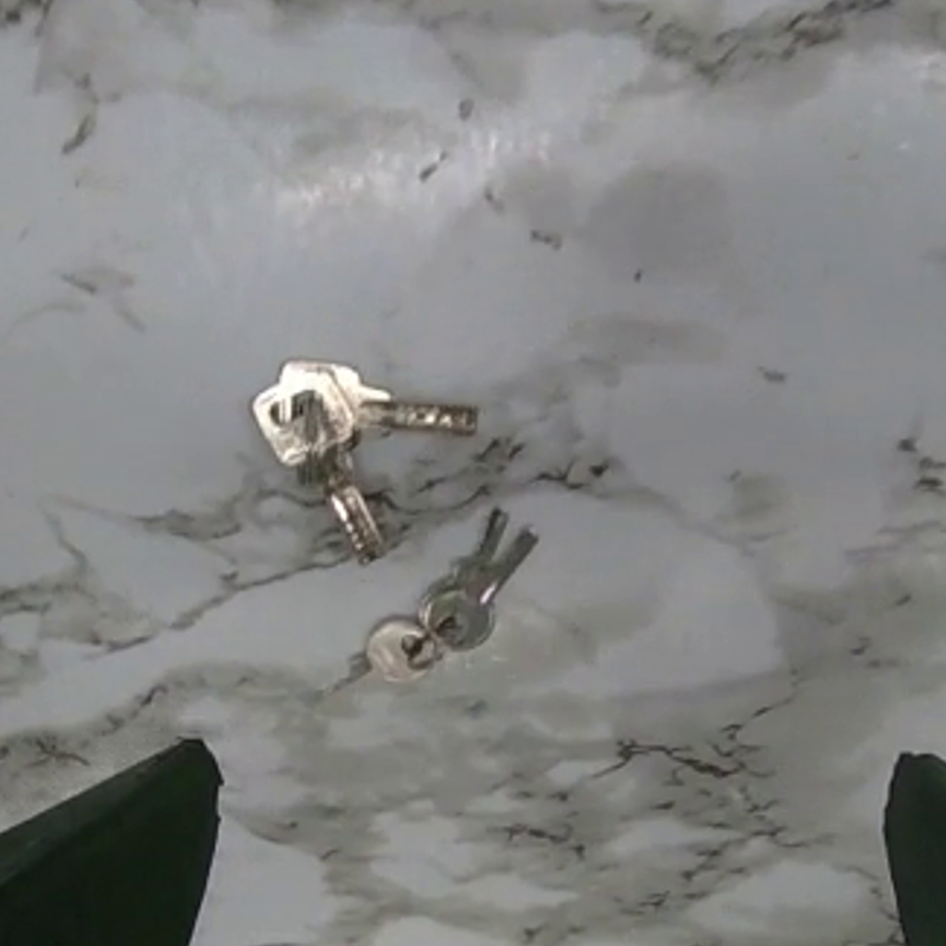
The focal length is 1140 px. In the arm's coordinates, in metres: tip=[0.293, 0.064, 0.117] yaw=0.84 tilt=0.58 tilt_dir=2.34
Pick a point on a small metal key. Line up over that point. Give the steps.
Small metal key: at (458, 609)
Spot straight below the gripper: (550, 581)
Offset right in the image ~ -0.021 m
Offset up in the image ~ -0.005 m
Image right, in the arm's axes = (cos(yaw), sin(yaw)) = (cos(0.84), sin(0.84)) = (0.667, 0.745)
Image up, in the arm's axes = (-sin(yaw), cos(yaw)) = (-0.745, 0.667)
Move = offset right * image right + offset up * image up = -0.021 * (0.667, 0.745) + (-0.005) * (-0.745, 0.667) = (-0.010, -0.019) m
Target = tip + move = (0.293, 0.064) + (-0.010, -0.019) = (0.283, 0.045) m
Length of the move = sqrt((-0.010)**2 + (-0.019)**2) = 0.021 m
Lined up already (within 0.02 m)? 0.021 >= 0.02, so no
